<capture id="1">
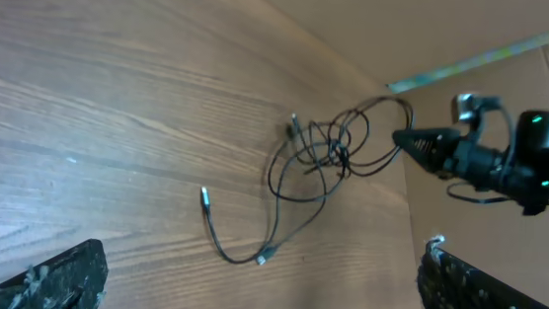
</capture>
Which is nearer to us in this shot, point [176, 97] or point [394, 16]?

point [176, 97]

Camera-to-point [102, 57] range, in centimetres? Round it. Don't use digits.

forty-four centimetres

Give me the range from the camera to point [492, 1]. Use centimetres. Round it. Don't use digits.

seventy-six centimetres

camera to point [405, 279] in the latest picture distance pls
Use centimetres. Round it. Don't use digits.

ninety-five centimetres

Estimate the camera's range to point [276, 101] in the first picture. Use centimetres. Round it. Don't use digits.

seventy centimetres

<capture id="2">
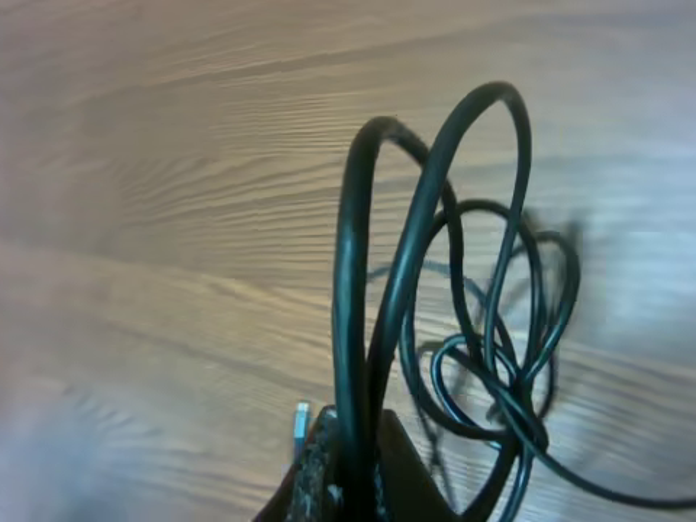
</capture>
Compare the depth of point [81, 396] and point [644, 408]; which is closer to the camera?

point [644, 408]

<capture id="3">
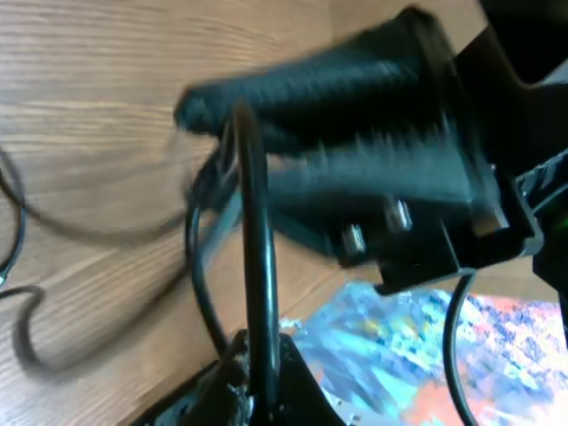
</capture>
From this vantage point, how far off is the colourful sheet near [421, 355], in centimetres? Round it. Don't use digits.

ninety-seven centimetres

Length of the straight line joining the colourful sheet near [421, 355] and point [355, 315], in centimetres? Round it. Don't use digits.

nineteen centimetres

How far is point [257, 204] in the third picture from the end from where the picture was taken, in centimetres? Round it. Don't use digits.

fifty-nine centimetres

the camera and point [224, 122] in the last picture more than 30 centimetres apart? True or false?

false

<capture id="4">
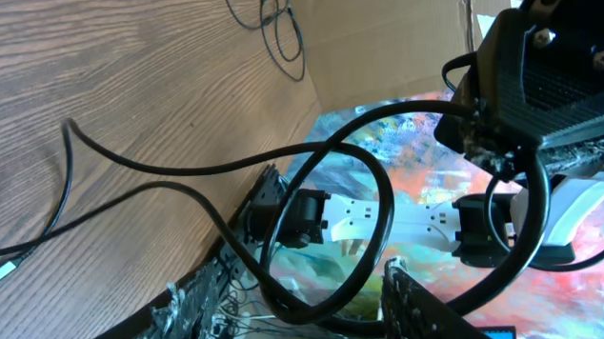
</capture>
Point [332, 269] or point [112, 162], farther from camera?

point [332, 269]

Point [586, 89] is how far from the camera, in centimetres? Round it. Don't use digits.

eleven centimetres

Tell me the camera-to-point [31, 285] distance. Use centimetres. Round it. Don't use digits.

twenty-nine centimetres

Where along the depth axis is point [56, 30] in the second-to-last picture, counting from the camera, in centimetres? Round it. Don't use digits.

thirty-seven centimetres

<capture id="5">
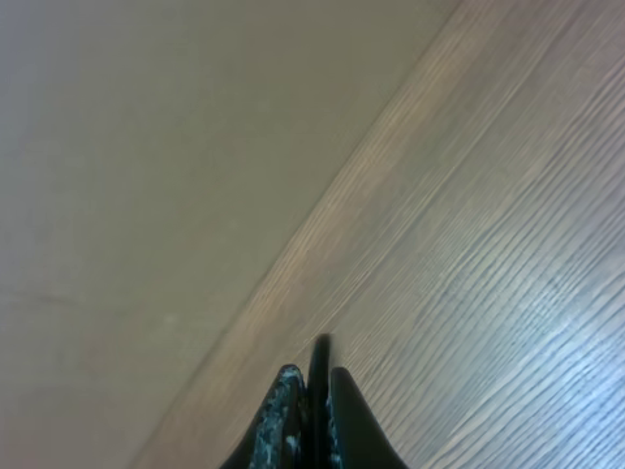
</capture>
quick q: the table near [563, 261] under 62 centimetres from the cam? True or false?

true

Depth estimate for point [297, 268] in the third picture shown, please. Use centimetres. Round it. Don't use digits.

seventy-six centimetres

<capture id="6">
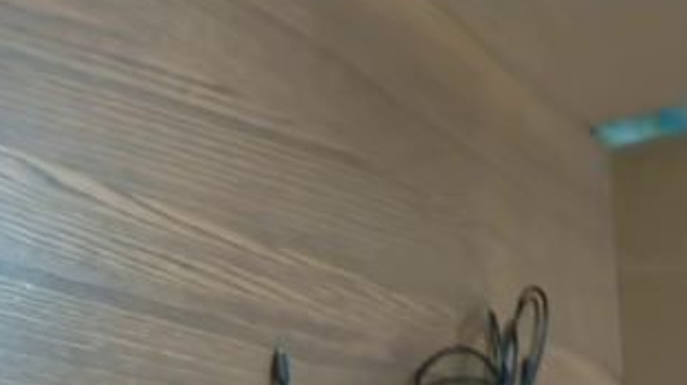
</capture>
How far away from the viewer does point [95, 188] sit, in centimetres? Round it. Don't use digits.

forty-nine centimetres

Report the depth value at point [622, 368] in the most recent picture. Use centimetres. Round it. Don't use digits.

one hundred seven centimetres

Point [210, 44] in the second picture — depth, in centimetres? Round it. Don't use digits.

fifty-one centimetres

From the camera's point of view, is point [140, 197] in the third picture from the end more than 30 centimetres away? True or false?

true

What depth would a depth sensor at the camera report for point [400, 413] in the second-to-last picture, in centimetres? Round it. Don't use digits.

forty-nine centimetres

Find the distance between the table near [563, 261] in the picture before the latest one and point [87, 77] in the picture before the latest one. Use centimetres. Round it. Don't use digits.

fifty-two centimetres

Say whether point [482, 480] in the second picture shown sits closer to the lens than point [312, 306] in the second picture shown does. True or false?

true

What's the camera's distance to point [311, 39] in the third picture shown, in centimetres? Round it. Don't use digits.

eighty-one centimetres

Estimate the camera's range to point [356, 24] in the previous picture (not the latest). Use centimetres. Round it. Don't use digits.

fifty-five centimetres

